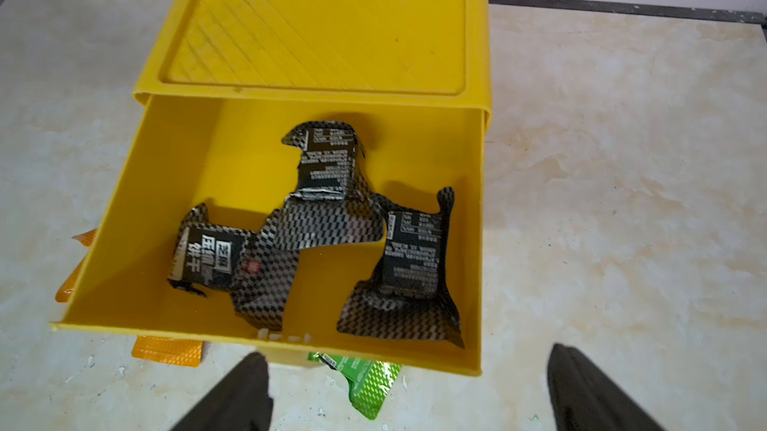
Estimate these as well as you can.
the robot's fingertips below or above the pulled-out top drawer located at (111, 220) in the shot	below
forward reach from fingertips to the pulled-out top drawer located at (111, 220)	7.9 centimetres
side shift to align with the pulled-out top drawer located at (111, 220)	left 15.0 centimetres
